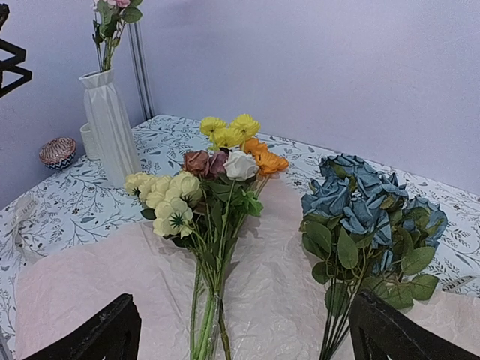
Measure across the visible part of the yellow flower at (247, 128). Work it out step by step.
Actual span: about 5.3 cm
Edge pixels: (237, 117), (254, 135)
Span in the image = sqrt((254 - 237)^2 + (135 - 117)^2) = 25 px
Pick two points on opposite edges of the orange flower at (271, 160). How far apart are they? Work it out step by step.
Actual span: about 4.0 cm
Edge pixels: (269, 152), (275, 172)
Span in the image = sqrt((275 - 269)^2 + (172 - 152)^2) = 21 px
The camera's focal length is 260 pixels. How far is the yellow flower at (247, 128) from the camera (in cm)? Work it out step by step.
Distance = focal length * actual span / span in the image = 260 * 5.3 / 25 = 55.1 cm
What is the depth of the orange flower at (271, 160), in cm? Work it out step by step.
Distance = focal length * actual span / span in the image = 260 * 4.0 / 21 = 49.5 cm
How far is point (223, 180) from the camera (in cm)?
36.0
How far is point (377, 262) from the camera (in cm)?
28.8
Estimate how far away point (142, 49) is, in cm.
73.5
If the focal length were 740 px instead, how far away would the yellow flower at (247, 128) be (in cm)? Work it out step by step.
Distance = focal length * actual span / span in the image = 740 * 5.3 / 25 = 156.9 cm
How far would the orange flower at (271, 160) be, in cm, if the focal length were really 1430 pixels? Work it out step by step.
Distance = focal length * actual span / span in the image = 1430 * 4.0 / 21 = 272.4 cm
